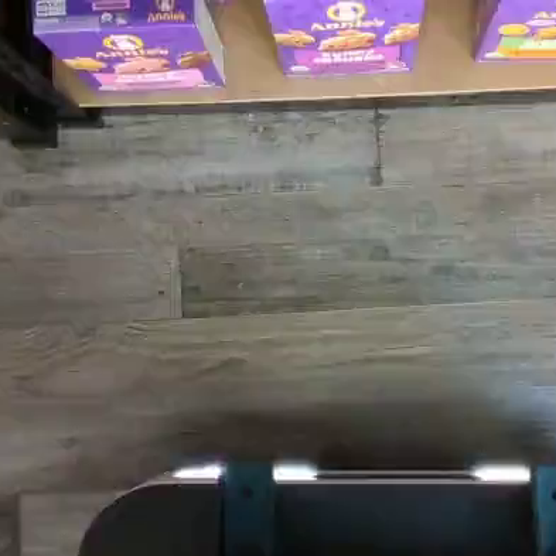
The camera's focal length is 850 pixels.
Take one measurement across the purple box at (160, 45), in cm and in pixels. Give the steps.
True size ~ 17.3 cm
Opposite edges: (48, 45), (221, 45)
Size in pixels = 221 - 48 = 173 px
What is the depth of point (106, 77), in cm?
85.6
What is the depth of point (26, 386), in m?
1.00
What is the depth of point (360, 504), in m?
0.66
